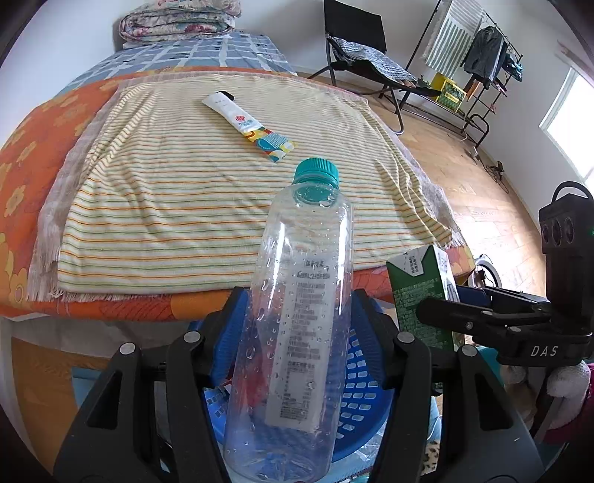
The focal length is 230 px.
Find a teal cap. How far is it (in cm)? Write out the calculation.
Pixel: (317, 170)
Endpoints: (295, 169), (338, 174)
Apparent size = √((338 - 295)² + (174 - 169)²) = 43 px
Physical size ≈ 2.8 cm
Distance = focal length × physical size / apparent size = 230 × 2.8 / 43 = 15.0 cm
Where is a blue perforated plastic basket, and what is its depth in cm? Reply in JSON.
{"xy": [362, 386], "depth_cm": 26.6}
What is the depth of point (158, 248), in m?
0.18
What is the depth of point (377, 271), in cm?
24.2
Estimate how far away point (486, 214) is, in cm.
111.0
